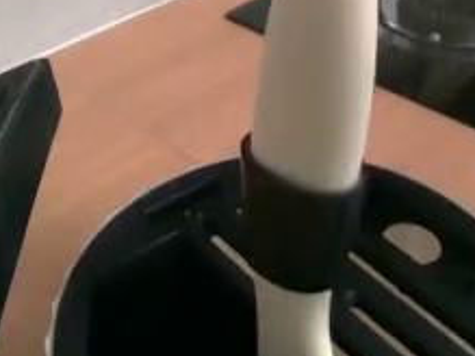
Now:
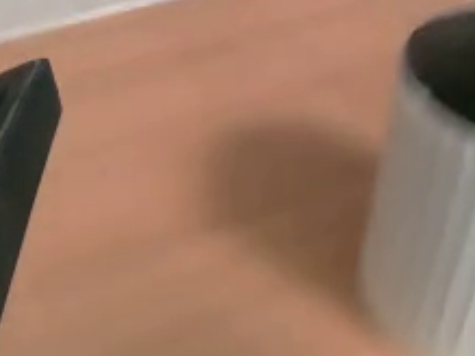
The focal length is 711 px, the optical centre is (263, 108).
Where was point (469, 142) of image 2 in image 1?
out of view
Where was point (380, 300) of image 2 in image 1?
out of view
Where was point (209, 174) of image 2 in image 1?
out of view
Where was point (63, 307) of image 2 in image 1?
out of view
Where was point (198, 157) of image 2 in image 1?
out of view
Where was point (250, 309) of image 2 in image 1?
out of view
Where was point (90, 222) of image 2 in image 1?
out of view
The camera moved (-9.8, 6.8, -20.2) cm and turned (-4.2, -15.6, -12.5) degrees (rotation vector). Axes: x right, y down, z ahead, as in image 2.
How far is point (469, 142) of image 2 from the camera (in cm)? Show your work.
Match in image 1: out of view, so can't triangulate
Depth ~ 34.3 cm
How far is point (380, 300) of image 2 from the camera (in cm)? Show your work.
Match in image 1: out of view, so can't triangulate
Depth ~ 45.8 cm
